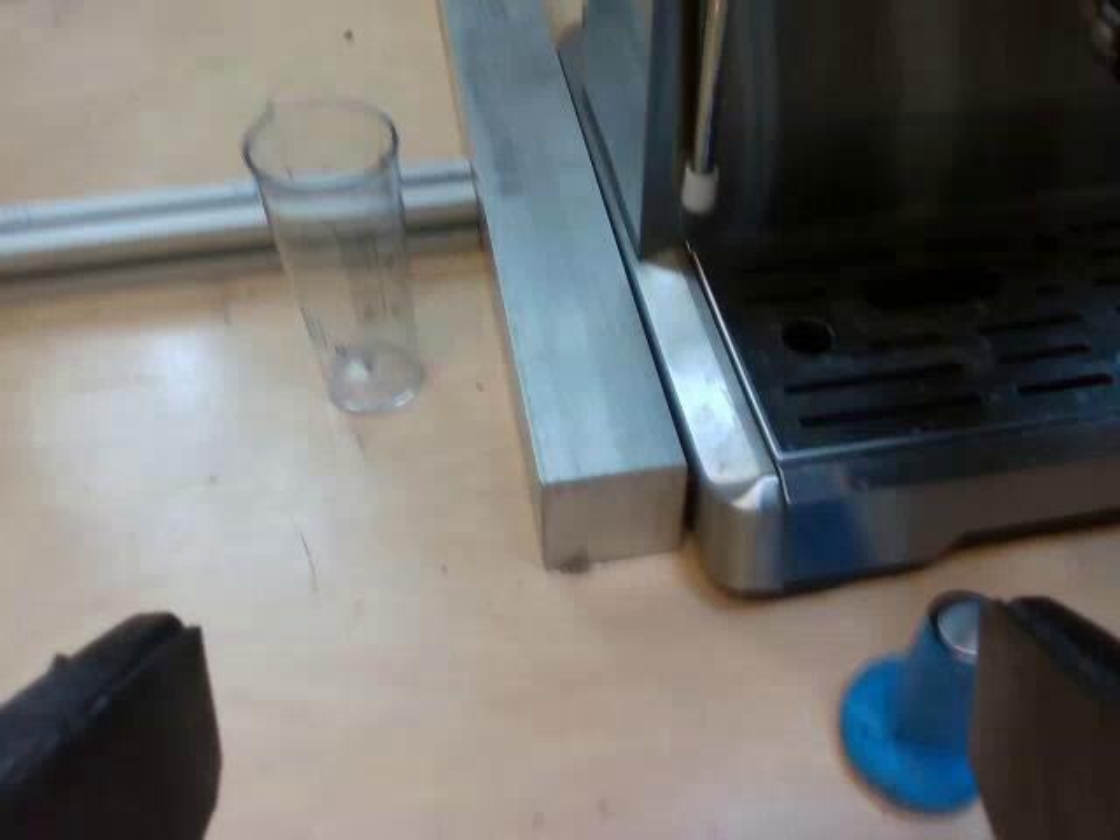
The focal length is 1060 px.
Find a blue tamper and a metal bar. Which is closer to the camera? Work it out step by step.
Blue tamper: pixel (910, 727), depth ≈ 32.3 cm
Metal bar: pixel (564, 350), depth ≈ 39.1 cm
Depths: 32.3 < 39.1
Closer to the camera: blue tamper
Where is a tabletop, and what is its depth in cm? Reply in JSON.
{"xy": [403, 665], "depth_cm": 36.6}
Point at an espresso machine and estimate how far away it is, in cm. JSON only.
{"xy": [910, 350], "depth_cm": 38.1}
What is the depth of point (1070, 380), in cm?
37.2
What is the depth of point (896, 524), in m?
0.36
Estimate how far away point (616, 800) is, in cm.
33.5
